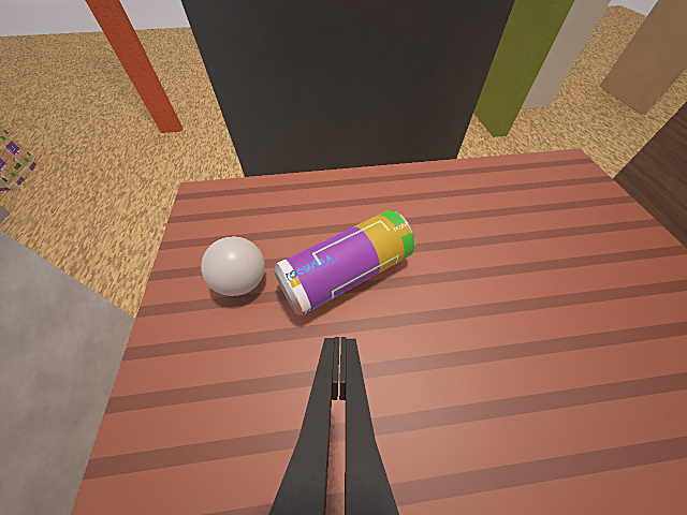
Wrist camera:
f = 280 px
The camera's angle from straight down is 36°.
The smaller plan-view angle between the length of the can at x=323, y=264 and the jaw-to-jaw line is 33°.
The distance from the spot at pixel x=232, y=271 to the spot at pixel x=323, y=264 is 7.9 centimeters.
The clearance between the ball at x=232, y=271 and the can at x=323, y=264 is 1.3 centimeters.
